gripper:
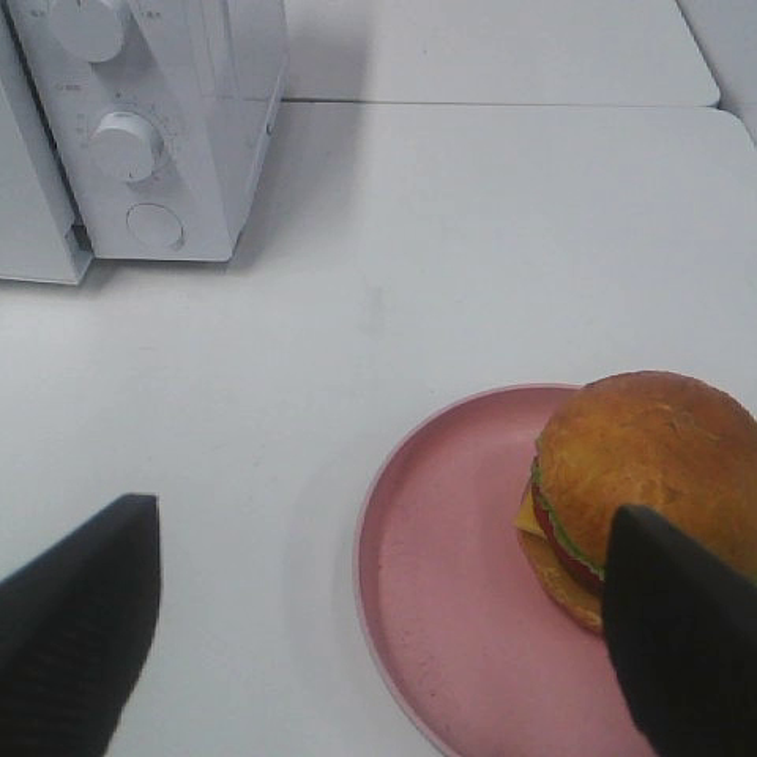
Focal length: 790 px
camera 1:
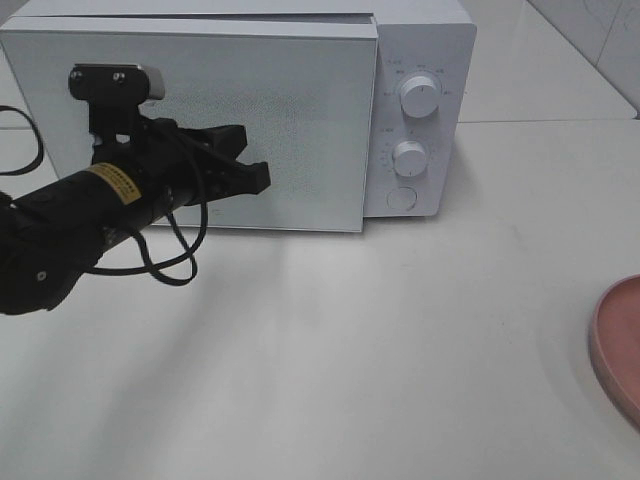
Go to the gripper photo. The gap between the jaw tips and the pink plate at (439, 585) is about 27.1 centimetres.
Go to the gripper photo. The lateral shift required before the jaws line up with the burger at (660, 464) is 10.9 centimetres right.
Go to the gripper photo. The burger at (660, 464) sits 31.1 centimetres from the camera.
